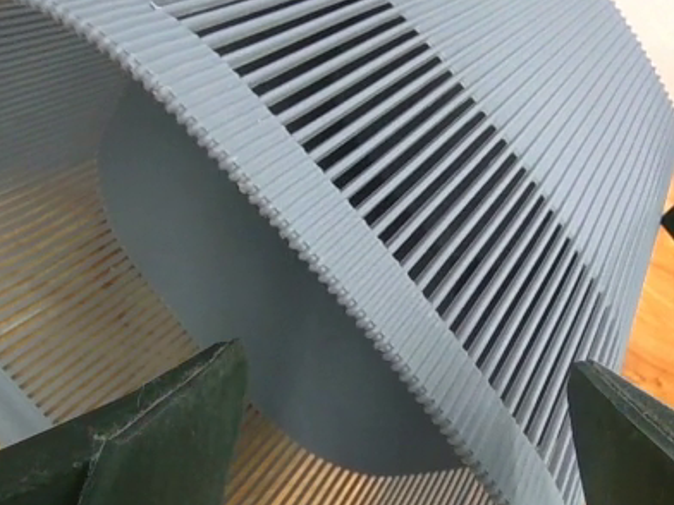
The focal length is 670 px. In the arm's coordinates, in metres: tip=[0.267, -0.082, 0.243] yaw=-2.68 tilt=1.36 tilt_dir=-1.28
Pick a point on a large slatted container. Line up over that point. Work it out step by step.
Large slatted container: pixel (373, 152)
Spot straight below the gripper: (406, 369)
Offset right in the picture: about -0.016 m
Offset up in the picture: about 0.047 m
Picture right, in the arm's axes = (cos(yaw), sin(yaw)) = (cos(-2.68), sin(-2.68)) = (-0.895, -0.445)
Picture up, in the arm's axes = (-sin(yaw), cos(yaw)) = (0.445, -0.895)
Move = offset right * picture right + offset up * picture up = -0.016 * (-0.895, -0.445) + 0.047 * (0.445, -0.895) = (0.035, -0.035) m
New position = tip + move = (0.267, -0.082) + (0.035, -0.035) = (0.302, -0.117) m
Length of the move = sqrt(0.035^2 + (-0.035)^2) = 0.049 m
Lined up before moving (within 0.02 m)? 0.049 >= 0.02, so no
